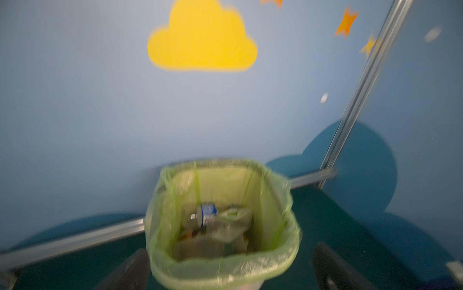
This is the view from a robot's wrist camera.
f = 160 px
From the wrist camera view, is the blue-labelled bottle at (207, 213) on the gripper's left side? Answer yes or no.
Yes.
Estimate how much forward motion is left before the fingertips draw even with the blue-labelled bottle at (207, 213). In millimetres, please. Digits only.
250
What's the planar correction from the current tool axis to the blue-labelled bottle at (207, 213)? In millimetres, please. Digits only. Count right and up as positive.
[-49, -220]
